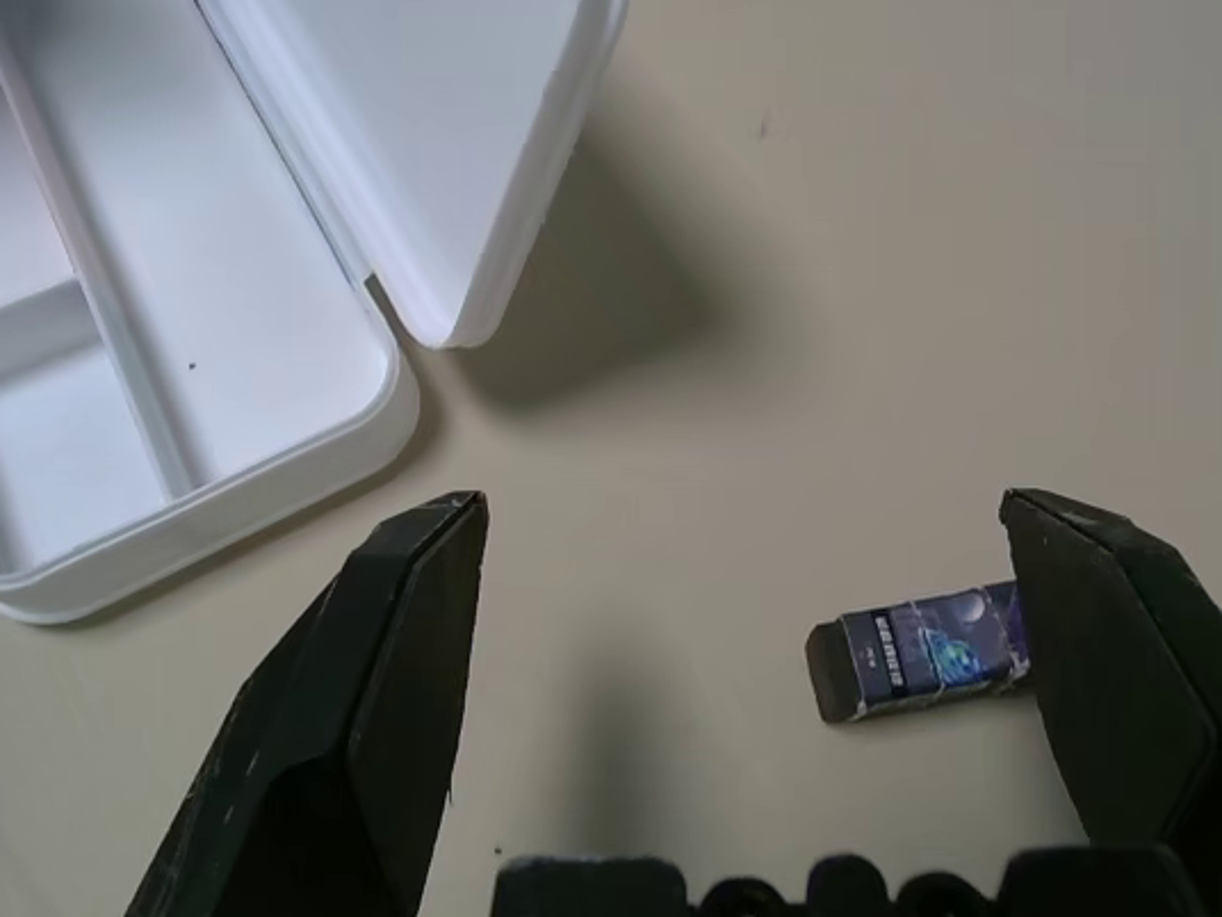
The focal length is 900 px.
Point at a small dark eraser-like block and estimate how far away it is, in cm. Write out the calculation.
Pixel: (924, 653)
Edges: (907, 604), (928, 706)
Apparent size = sqrt((928 - 907)^2 + (706 - 604)^2) = 104 px
Physical size: about 1.7 cm
Distance from the camera = focal length * physical size / apparent size = 900 * 1.7 / 104 = 14.7 cm
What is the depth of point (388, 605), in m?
0.09
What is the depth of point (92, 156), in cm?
21.3
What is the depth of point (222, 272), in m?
0.20
